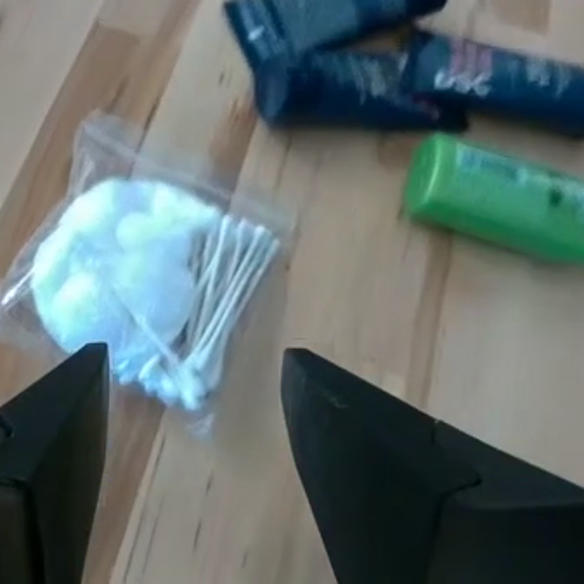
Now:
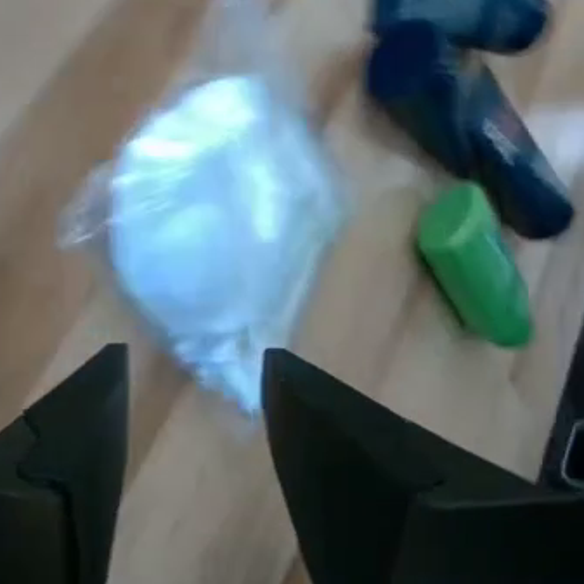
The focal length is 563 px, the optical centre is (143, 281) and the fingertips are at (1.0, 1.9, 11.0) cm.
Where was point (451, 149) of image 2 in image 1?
[403, 117]
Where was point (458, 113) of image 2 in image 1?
[379, 90]
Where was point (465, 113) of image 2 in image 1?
[398, 83]
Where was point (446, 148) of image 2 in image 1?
[396, 118]
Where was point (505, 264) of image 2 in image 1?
[531, 187]
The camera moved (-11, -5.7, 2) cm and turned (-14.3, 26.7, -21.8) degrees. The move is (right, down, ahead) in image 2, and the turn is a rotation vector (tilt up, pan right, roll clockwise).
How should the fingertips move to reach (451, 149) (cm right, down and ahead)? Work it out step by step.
In image 1: (403, 117)
Lens distortion: small
Corrected for the turn = (403, 117) rotated by (14.3, -26.7, 21.8) degrees = (204, 42)
Disparity in x = 204 − 451 = -247 px
Pixels from centre = 204 − 143 = 61 px
Depth = (focal length × move right − pixels from centre × move ahead) / disparity = (563 × (-11) − 61 × 2) / (-247) = (-6193 − 122) / (-247) = -6315 / (-247) = 25.6 cm
Right of the camera ≈ 14.2 cm
Down from the camera ≈ -6.0 cm
Offset = (right, down, depth) − fingertips = (14.2, -6.0, 25.6) − (1.0, 1.9, 11.0) = (13.2, -7.9, 14.6) cm
Between the fingers? no
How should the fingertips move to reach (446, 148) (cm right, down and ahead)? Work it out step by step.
In image 1: (396, 118)
Lens distortion: small
Corrected for the turn = (396, 118) rotated by (14.3, -26.7, 21.8) degrees = (198, 40)
Disparity in x = 198 − 446 = -248 px
Pixels from centre = 198 − 143 = 55 px
Depth = (focal length × move right − pixels from centre × move ahead) / disparity = (563 × (-11) − 55 × 2) / (-248) = (-6193 − 110) / (-248) = -6303 / (-248) = 25.4 cm
Right of the camera ≈ 13.8 cm
Down from the camera ≈ -6.1 cm
Offset = (right, down, depth) − fingertips = (13.8, -6.1, 25.4) − (1.0, 1.9, 11.0) = (12.8, -8.0, 14.4) cm
Between the fingers? no
